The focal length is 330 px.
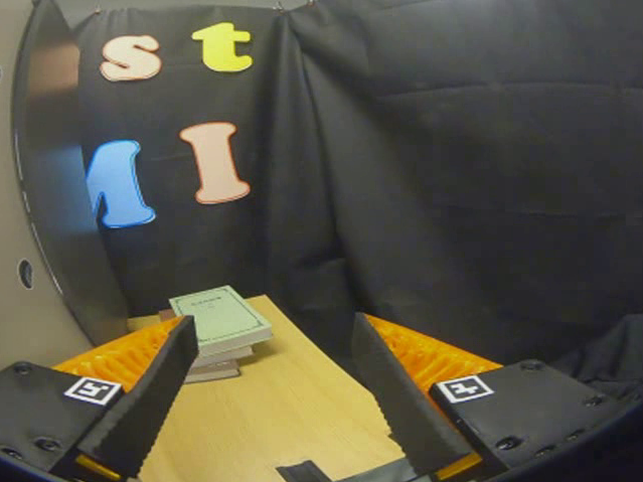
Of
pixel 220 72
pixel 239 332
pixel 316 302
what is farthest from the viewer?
pixel 316 302

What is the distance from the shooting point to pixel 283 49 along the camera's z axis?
91.3cm

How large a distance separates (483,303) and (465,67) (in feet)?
2.203

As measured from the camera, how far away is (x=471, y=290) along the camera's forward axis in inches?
31.12

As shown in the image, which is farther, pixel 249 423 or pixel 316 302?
pixel 316 302

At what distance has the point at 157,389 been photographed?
3.73 inches

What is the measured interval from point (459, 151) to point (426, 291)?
1.429 ft

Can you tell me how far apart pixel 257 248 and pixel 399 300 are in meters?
0.490

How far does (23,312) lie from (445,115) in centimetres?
90.9

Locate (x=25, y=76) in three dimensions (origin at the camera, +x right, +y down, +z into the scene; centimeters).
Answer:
(-36.2, -22.5, 21.8)

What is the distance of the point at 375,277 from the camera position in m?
0.964

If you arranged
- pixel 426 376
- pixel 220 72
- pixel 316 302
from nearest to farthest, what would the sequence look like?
pixel 426 376 → pixel 220 72 → pixel 316 302

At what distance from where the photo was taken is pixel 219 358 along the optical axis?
1.943ft

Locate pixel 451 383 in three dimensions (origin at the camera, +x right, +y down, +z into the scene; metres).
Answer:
(0.042, 0.051, 0.087)

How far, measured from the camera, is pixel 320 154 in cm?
97.5

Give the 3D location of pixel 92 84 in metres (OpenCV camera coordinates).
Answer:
(-0.630, -0.490, 0.625)

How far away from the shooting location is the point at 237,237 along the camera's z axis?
3.251 feet

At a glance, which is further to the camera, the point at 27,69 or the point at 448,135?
the point at 448,135

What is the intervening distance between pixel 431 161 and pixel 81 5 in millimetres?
1251

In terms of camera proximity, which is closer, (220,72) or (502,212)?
(502,212)

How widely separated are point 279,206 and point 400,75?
579mm

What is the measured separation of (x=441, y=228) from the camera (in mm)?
801

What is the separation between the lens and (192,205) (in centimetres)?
88.7
